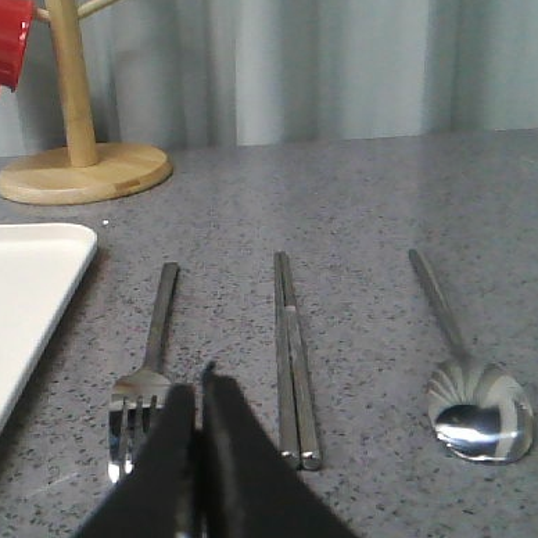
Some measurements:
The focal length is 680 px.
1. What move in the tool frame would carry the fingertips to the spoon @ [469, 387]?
Measured from the fingertips in gripper coordinates, the spoon @ [469, 387] lies 4.1 inches to the right, 2.9 inches down and 5.2 inches forward.
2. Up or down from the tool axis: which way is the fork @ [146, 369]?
In gripper coordinates, the vertical direction toward the fork @ [146, 369] is down.
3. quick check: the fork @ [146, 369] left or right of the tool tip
With the gripper as reference, the fork @ [146, 369] sits to the left.
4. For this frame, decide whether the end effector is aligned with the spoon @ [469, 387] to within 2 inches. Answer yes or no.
no
